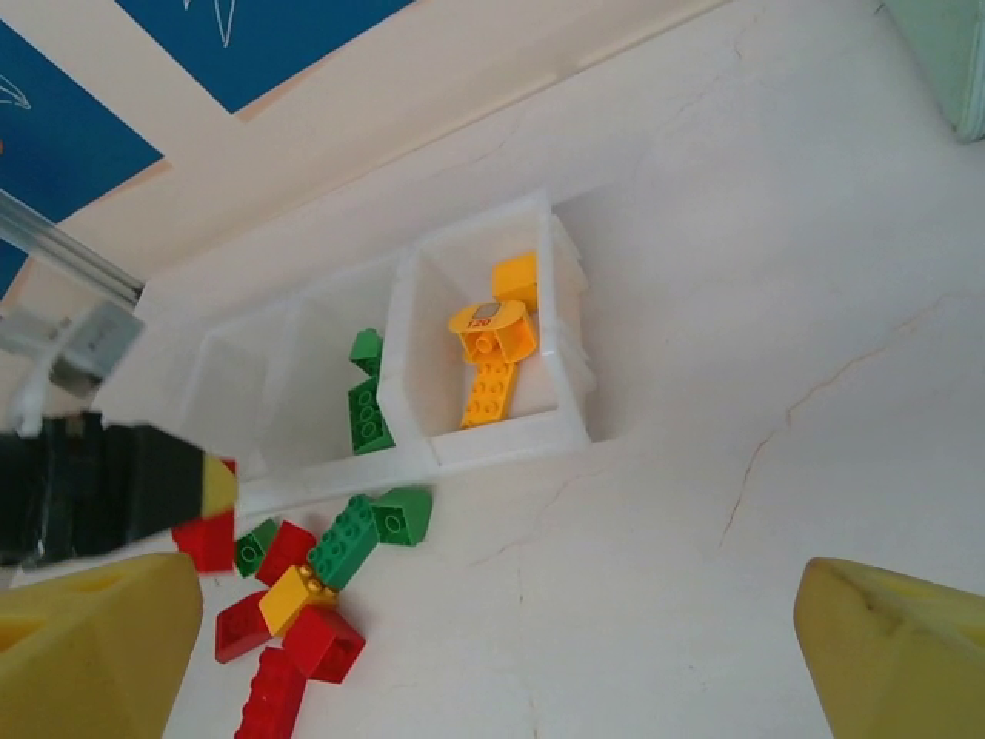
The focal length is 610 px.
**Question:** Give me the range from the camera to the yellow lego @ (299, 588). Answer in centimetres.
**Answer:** about 42.3 cm

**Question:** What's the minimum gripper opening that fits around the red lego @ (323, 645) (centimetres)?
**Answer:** about 4.7 cm

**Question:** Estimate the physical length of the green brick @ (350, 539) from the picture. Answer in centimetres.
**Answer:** about 6.0 cm

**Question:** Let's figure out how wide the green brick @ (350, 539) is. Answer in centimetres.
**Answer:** about 3.5 cm

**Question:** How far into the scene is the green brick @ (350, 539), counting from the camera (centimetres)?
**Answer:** about 43.8 cm

